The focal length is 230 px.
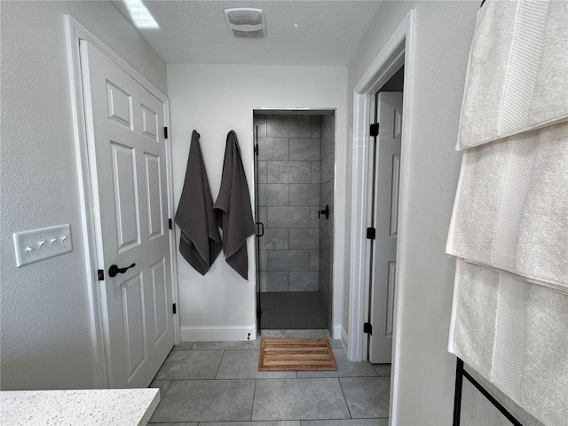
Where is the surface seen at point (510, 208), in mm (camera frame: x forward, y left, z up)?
(486, -475, 10)

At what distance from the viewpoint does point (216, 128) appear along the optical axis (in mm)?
1952

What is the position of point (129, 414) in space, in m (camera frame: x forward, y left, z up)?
(0.45, 0.30, -0.39)

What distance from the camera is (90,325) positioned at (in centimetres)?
113

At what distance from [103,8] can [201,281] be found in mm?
1911

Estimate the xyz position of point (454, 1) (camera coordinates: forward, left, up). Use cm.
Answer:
(74, -54, 67)

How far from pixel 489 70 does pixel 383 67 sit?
36.6 inches

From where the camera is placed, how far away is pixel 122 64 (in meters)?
1.36

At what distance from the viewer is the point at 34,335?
2.84ft

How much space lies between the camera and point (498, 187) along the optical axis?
0.51 m

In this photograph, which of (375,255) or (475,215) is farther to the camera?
(375,255)

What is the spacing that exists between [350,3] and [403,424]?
2.18 m

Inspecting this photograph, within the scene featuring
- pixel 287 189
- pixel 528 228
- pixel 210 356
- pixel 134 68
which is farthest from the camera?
pixel 287 189

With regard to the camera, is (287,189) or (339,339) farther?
(287,189)

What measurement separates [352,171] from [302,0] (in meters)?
1.07

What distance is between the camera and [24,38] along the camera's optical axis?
2.78 ft

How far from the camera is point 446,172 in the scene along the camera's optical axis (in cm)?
79

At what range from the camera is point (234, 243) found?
1.89m

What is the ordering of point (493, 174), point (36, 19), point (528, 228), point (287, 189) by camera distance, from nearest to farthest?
point (528, 228) → point (493, 174) → point (36, 19) → point (287, 189)

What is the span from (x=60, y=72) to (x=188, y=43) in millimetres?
931

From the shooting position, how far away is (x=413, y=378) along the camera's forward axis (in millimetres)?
1011

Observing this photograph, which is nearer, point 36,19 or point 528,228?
point 528,228

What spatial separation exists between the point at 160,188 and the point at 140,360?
3.91 ft
